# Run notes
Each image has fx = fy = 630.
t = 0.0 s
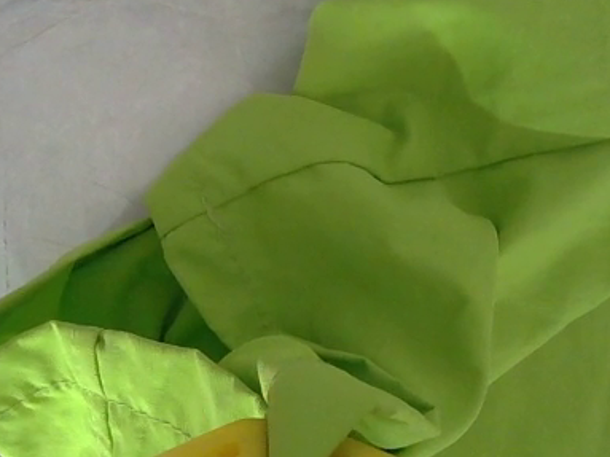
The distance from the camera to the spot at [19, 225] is 18.9 cm.
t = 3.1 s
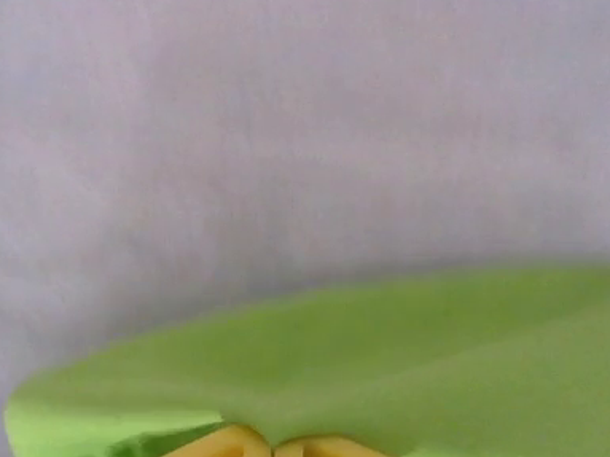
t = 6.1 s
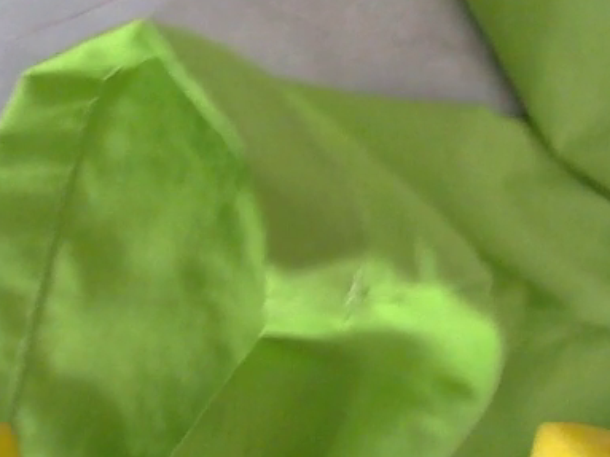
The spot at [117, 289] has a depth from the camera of 14.0 cm.
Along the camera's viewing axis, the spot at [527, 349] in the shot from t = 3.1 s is 19.3 cm out.
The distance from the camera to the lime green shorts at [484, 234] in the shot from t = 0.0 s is 17.0 cm.
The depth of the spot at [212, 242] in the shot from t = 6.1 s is 14.6 cm.
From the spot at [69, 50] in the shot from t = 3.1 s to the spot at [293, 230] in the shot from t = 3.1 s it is 10.2 cm.
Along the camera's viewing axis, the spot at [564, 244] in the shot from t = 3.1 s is 23.3 cm out.
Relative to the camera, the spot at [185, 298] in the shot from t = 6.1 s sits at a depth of 14.6 cm.
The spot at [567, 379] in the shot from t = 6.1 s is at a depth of 17.9 cm.
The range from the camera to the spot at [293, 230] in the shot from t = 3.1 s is 22.3 cm.
